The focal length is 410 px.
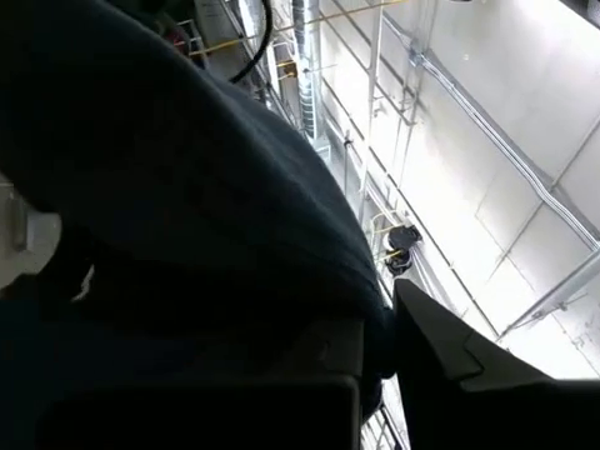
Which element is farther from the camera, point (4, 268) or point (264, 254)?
point (4, 268)

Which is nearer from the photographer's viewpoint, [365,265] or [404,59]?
[365,265]

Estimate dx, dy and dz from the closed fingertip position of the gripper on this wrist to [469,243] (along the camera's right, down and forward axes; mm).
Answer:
(1460, 140, 3293)

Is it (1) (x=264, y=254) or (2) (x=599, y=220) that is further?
(2) (x=599, y=220)

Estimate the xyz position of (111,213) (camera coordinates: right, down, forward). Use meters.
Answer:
(-0.045, -0.003, 0.102)

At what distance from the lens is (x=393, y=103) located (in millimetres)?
3840

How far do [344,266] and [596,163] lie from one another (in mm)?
2574

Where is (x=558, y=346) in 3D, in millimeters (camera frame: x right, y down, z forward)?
(1902, 899, 2792)

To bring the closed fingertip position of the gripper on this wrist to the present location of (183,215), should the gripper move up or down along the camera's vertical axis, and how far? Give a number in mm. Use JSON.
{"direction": "up", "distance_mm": 21}

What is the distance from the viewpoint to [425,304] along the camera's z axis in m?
0.085

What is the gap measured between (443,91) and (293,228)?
3424 millimetres

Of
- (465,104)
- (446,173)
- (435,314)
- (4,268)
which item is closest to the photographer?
(435,314)

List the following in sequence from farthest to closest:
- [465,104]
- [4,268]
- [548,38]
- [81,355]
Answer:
[465,104] → [4,268] → [548,38] → [81,355]

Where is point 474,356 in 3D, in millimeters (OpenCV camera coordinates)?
(28, 21, 62)

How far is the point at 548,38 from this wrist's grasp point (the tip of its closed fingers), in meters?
2.631

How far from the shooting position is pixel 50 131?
0.338 ft

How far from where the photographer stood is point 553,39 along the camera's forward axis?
81.93 inches

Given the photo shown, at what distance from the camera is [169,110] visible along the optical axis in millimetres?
99

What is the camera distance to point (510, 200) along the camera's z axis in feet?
9.125

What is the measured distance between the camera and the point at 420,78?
3.338 m

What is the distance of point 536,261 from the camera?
273.1 cm

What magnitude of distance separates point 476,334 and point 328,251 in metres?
0.037

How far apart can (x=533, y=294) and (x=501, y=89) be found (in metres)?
1.513

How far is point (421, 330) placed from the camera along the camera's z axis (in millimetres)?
72

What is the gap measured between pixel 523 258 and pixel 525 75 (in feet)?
4.268

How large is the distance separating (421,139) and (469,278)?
52.90 inches

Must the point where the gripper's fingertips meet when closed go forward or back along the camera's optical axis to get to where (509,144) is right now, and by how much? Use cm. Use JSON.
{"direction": "forward", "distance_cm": 248.0}
